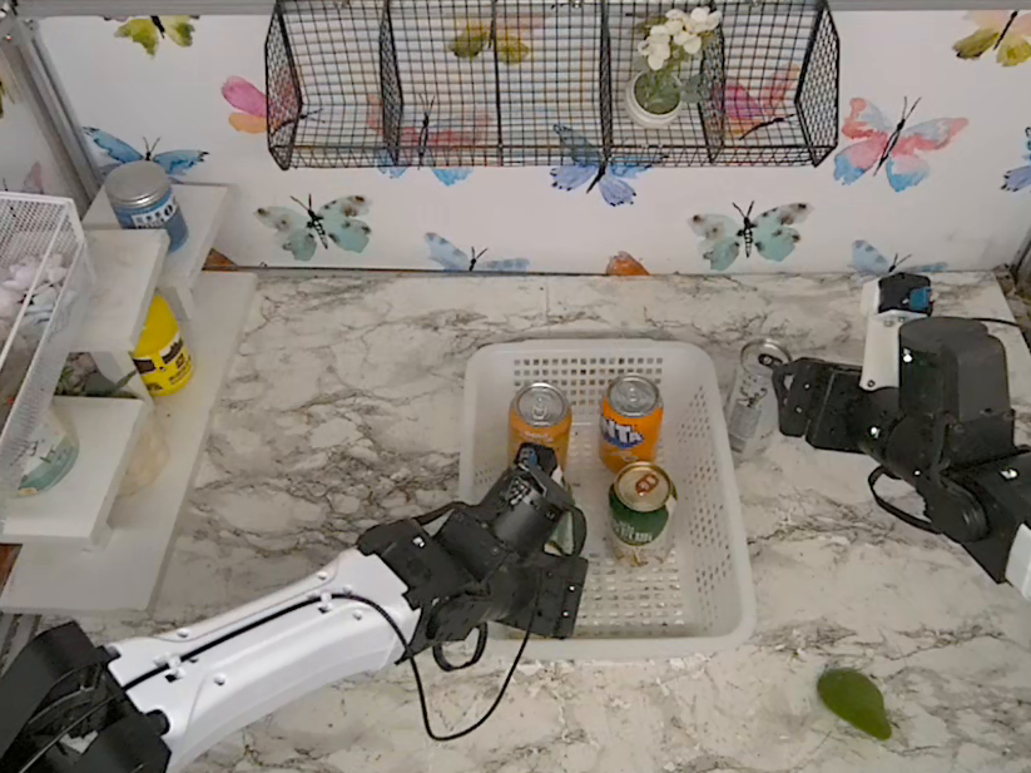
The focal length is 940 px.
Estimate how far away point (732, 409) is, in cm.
99.7
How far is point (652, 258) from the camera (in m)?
1.233
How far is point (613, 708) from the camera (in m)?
0.878
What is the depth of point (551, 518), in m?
0.674
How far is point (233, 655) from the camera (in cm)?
49.3
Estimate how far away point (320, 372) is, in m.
1.135
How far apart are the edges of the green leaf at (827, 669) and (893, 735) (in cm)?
7.6
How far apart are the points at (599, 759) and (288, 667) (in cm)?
43.9
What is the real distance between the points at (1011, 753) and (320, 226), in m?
0.954
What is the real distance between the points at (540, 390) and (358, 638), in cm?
44.5
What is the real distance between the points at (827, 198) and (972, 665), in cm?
56.0
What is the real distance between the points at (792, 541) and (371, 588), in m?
0.560
